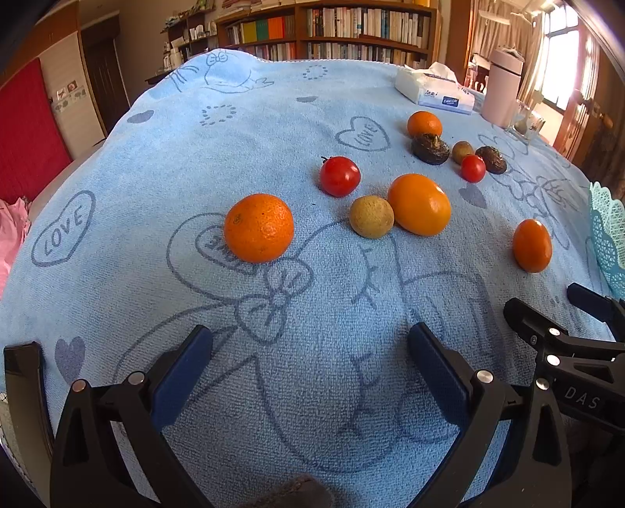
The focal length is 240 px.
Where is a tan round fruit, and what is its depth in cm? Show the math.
Pixel: (372, 217)
Opposite edges: (371, 195), (371, 238)
Span in pixels = 238 - 195 = 43 px
Physical span ≈ 2.5 cm
Depth = focal length * physical span / span in pixels = 240 * 2.5 / 43 = 14.0 cm
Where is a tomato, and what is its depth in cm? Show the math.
Pixel: (339, 175)
Opposite edges: (321, 167), (357, 185)
Span in pixels = sqrt((357 - 321)^2 + (185 - 167)^2) = 40 px
Physical span ≈ 2.8 cm
Depth = focal length * physical span / span in pixels = 240 * 2.8 / 40 = 16.8 cm
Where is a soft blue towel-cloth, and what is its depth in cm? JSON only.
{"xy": [311, 383], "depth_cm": 9.6}
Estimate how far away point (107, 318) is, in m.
0.105
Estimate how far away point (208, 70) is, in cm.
28.1
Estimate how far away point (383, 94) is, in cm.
31.2
